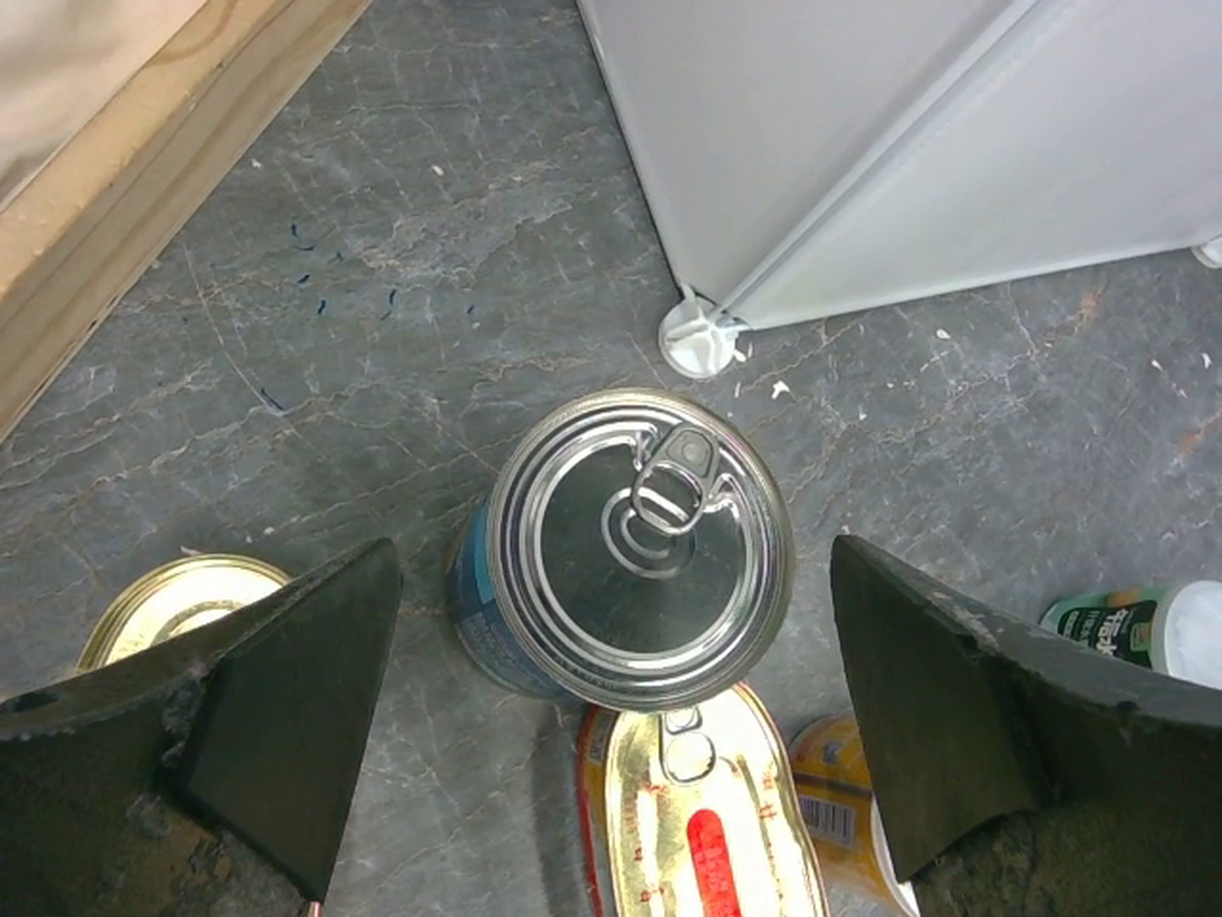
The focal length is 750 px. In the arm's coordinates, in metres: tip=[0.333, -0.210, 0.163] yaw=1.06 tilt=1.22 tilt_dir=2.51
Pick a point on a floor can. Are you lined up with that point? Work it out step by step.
Floor can: pixel (621, 574)
Spot straight below the gripper: (558, 585)
Error right in the picture ≈ 0.017 m
Error up in the picture ≈ 0.004 m
Picture right, in the arm's axes = (cos(yaw), sin(yaw)) = (cos(1.06), sin(1.06)) = (0.489, 0.872)
Picture up, in the arm's axes = (-sin(yaw), cos(yaw)) = (-0.872, 0.489)
Move = error right × picture right + error up × picture up = 0.017 × (0.489, 0.872) + 0.004 × (-0.872, 0.489) = (0.005, 0.017) m
Goal = tip + move = (0.333, -0.210) + (0.005, 0.017) = (0.338, -0.193) m
Distance to move = √(0.005² + 0.017²) = 0.018 m
Lined up (within 0.02 m)? 0.018 < 0.02, so yes
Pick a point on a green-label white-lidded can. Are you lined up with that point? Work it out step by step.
Green-label white-lidded can: pixel (1165, 629)
Spot straight below the gripper: (558, 585)
Error right in the picture ≈ 0.266 m
Error up in the picture ≈ -0.001 m
Picture right, in the arm's axes = (cos(yaw), sin(yaw)) = (cos(1.06), sin(1.06)) = (0.489, 0.872)
Picture up, in the arm's axes = (-sin(yaw), cos(yaw)) = (-0.872, 0.489)
Move = error right × picture right + error up × picture up = 0.266 × (0.489, 0.872) + (-0.001) × (-0.872, 0.489) = (0.131, 0.231) m
Goal = tip + move = (0.333, -0.210) + (0.131, 0.231) = (0.464, 0.021) m
Distance to move = √(0.131² + 0.231²) = 0.266 m
Lined up (within 0.02 m)? 0.266 ≥ 0.02, so no
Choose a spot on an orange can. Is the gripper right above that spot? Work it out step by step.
Orange can: pixel (829, 768)
Spot straight below the gripper: (558, 585)
Error right in the picture ≈ 0.124 m
Error up in the picture ≈ -0.052 m
Picture right, in the arm's axes = (cos(yaw), sin(yaw)) = (cos(1.06), sin(1.06)) = (0.489, 0.872)
Picture up, in the arm's axes = (-sin(yaw), cos(yaw)) = (-0.872, 0.489)
Move = error right × picture right + error up × picture up = 0.124 × (0.489, 0.872) + (-0.052) × (-0.872, 0.489) = (0.106, 0.083) m
Goal = tip + move = (0.333, -0.210) + (0.106, 0.083) = (0.439, -0.127) m
Distance to move = √(0.106² + 0.083²) = 0.135 m
Lined up (within 0.02 m)? 0.135 ≥ 0.02, so no
